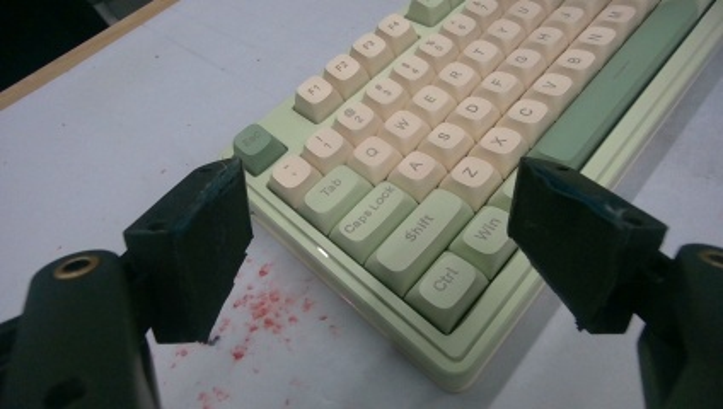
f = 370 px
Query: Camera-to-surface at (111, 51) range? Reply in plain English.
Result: In camera coordinates, the surface at (111, 51) has a depth of 13.0 inches.
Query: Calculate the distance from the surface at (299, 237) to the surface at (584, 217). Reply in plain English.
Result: Taking depth into account, the surface at (299, 237) and the surface at (584, 217) are 3.8 inches apart.
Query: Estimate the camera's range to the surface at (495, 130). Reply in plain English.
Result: The scene depth at the surface at (495, 130) is 5.8 inches.
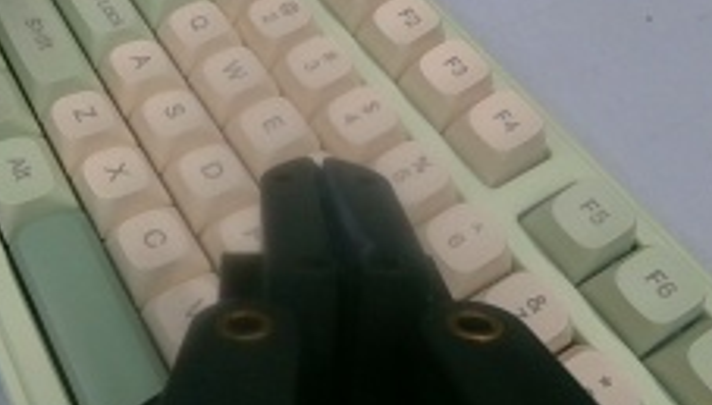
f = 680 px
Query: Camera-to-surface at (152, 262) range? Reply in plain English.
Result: In camera coordinates, the surface at (152, 262) has a depth of 5.3 inches.
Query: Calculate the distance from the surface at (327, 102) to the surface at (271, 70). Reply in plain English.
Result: Taking depth into account, the surface at (327, 102) and the surface at (271, 70) are 0.7 inches apart.
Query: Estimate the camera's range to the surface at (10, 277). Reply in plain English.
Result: The scene depth at the surface at (10, 277) is 5.3 inches.
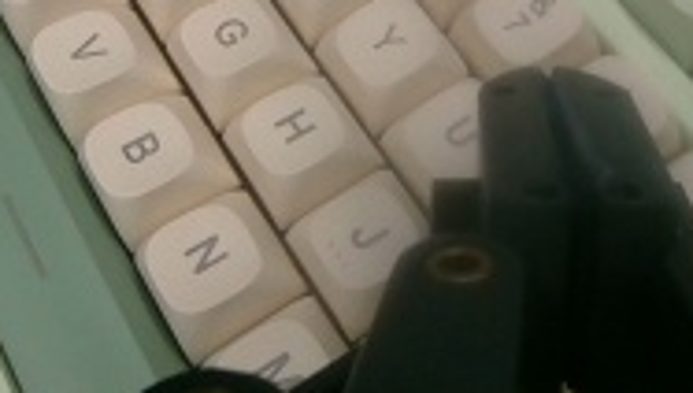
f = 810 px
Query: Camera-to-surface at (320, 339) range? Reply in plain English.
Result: In camera coordinates, the surface at (320, 339) has a depth of 4.2 inches.
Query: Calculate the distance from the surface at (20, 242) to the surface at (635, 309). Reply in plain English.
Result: Taking depth into account, the surface at (20, 242) and the surface at (635, 309) are 3.2 inches apart.
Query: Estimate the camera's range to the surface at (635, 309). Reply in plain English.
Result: The scene depth at the surface at (635, 309) is 2.9 inches.
